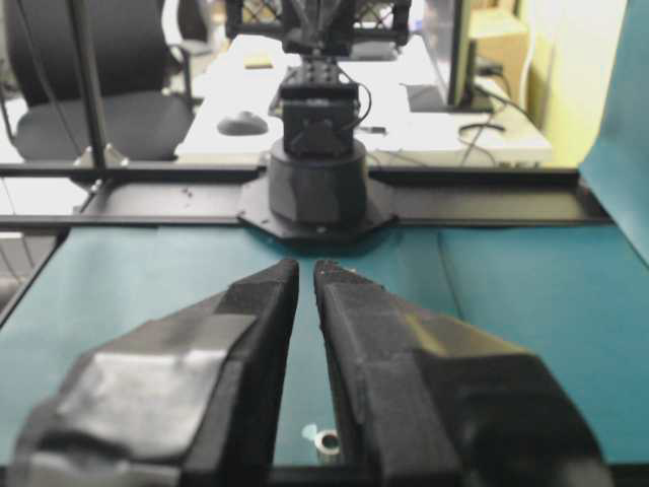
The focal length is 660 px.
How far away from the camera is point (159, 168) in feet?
2.901

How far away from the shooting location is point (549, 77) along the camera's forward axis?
1849 millimetres

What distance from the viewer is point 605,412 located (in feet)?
1.676

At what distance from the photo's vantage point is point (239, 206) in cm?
78.3

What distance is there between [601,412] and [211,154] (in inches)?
28.30

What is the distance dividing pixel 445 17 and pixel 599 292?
62.0 centimetres

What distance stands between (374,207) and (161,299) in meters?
0.269

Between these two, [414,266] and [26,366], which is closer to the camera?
[26,366]

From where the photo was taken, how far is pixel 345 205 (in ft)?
2.322

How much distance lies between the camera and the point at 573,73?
5.631 ft

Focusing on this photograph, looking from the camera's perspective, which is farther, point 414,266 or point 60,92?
point 60,92

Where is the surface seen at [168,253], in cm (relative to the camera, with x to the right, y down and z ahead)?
(-16.6, 0.0, 72.2)

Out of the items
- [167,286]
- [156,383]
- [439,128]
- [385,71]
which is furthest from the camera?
[385,71]

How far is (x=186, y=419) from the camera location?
0.069m

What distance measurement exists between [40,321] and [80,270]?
0.292 ft

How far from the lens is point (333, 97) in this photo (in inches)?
24.51

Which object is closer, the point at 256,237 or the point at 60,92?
the point at 256,237

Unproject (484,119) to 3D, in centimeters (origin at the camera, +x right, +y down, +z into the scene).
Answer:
(27.6, -22.5, 111.1)

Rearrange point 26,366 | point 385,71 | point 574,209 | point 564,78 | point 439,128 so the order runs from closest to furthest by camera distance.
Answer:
1. point 26,366
2. point 574,209
3. point 439,128
4. point 385,71
5. point 564,78

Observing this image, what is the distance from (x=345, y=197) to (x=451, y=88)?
0.485 meters

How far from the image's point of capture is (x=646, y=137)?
0.670m

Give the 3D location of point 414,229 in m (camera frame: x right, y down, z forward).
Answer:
(0.108, -0.027, 0.761)
